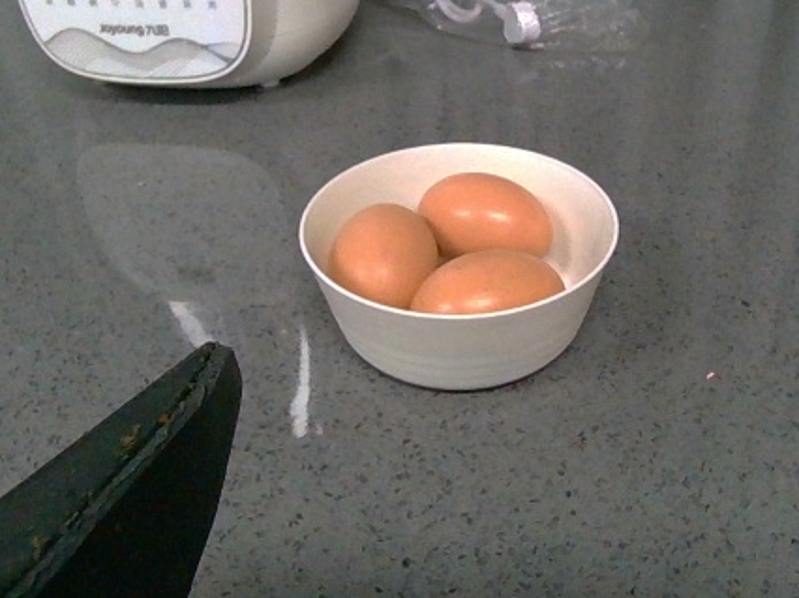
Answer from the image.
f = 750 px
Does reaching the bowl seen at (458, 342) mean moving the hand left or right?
left
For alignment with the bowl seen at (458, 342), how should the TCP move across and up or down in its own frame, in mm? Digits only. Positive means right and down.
[-12, 89]
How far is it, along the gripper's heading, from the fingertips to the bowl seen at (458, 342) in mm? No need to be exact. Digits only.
106
